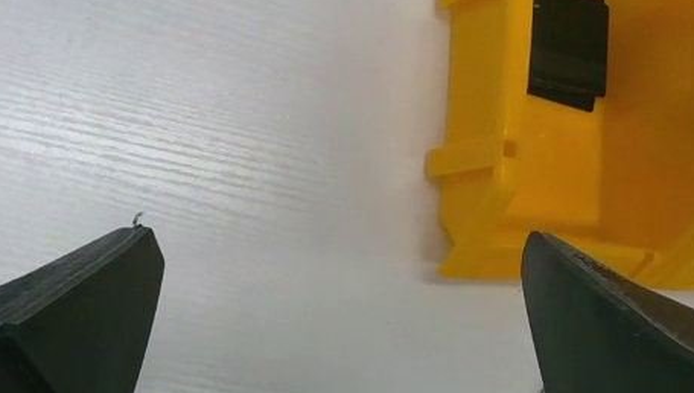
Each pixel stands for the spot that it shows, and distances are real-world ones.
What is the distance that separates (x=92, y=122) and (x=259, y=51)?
83mm

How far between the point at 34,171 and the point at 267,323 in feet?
0.40

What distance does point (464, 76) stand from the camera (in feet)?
1.06

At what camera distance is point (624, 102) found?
0.36 meters

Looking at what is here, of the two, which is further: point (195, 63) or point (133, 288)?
point (195, 63)

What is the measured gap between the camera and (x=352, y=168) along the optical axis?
1.074 feet

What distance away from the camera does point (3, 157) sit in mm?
280

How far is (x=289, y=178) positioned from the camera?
1.041ft

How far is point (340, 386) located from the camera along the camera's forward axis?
1.049 ft

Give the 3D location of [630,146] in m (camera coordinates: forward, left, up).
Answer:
(0.350, -0.152, 0.027)

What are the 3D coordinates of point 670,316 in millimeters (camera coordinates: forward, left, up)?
(93, -46, -17)

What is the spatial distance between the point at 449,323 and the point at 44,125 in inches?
8.40

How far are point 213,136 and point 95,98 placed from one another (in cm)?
5.4

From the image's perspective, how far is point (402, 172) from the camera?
0.34 meters

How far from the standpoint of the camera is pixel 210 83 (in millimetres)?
308

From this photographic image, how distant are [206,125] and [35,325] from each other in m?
0.22

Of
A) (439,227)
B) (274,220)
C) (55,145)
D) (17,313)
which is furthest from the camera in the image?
(439,227)

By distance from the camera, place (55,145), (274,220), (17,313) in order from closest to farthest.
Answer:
1. (17,313)
2. (55,145)
3. (274,220)

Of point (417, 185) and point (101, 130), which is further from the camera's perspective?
point (417, 185)

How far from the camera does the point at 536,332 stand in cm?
13.7

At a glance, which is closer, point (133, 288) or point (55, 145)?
point (133, 288)

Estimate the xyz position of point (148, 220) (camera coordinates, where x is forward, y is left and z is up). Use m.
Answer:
(0.297, 0.088, -0.010)
